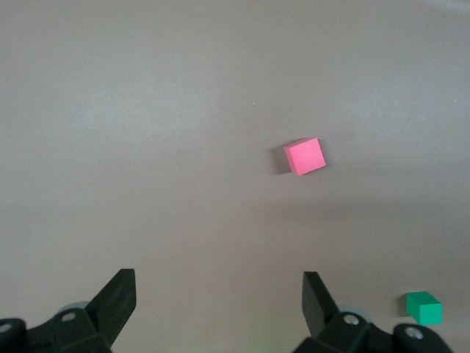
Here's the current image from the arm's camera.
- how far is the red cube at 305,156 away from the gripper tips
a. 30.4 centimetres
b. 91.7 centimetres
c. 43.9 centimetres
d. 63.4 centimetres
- c. 43.9 centimetres
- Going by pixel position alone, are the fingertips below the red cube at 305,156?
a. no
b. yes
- b. yes
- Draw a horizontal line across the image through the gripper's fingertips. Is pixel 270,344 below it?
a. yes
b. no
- a. yes
